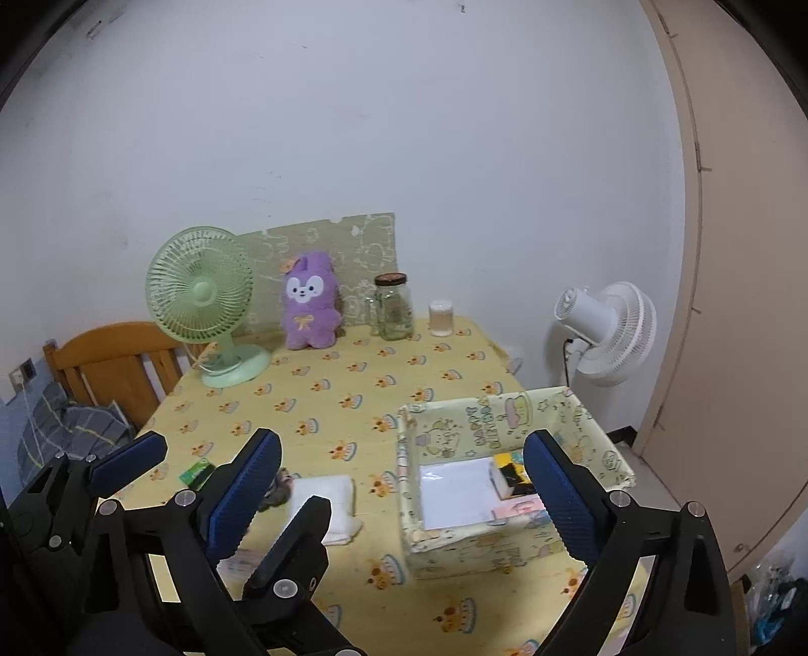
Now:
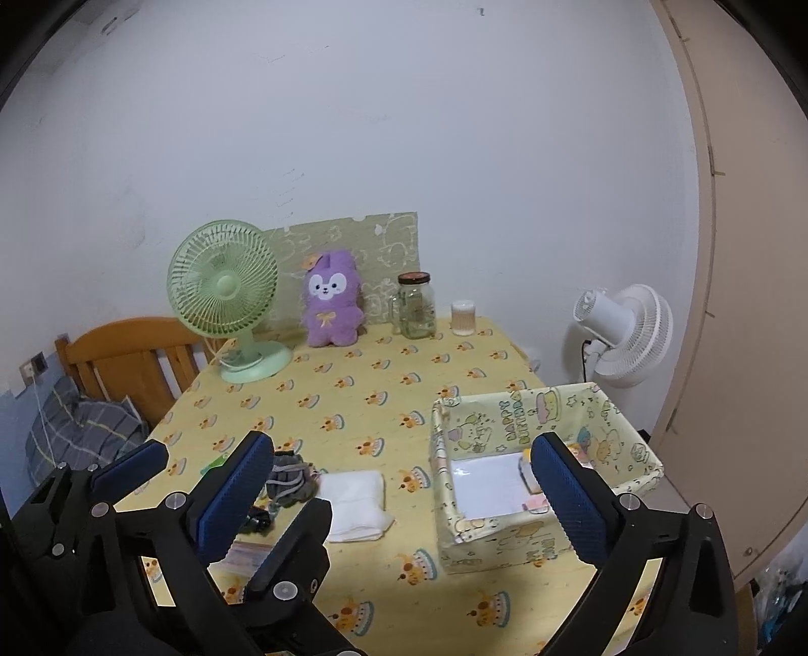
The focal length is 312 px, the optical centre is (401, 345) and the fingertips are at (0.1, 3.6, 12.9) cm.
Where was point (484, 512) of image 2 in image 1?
[447, 519]
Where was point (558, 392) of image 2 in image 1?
[528, 397]
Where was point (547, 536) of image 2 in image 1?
[511, 545]
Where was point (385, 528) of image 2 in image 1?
[353, 533]
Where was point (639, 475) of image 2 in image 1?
[610, 484]
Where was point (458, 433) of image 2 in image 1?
[426, 439]
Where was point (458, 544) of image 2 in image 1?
[416, 553]
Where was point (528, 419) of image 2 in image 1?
[498, 424]
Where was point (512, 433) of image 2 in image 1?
[481, 438]
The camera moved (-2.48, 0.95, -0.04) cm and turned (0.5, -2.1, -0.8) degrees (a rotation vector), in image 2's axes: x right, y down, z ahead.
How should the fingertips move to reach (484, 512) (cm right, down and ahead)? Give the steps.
In image 1: (447, 519)
Lens distortion: too large to triangulate
Depth by eye: about 28.3 cm
Right of the camera: about 8.6 cm
Down from the camera: about 17.3 cm
Offset = (right, down, depth) - fingertips = (8.6, 17.3, 28.3) - (0.1, 3.6, 12.9) = (8.5, 13.7, 15.4) cm
Between the fingers? no
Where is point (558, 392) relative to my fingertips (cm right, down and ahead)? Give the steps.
In image 1: (528, 397)
Lens distortion: too large to triangulate
Depth by eye: about 31.5 cm
Right of the camera: about 17.5 cm
Down from the camera: about 5.2 cm
Offset = (right, down, depth) - fingertips = (17.5, 5.2, 31.5) - (0.1, 3.6, 12.9) = (17.4, 1.6, 18.6) cm
Between the fingers? no
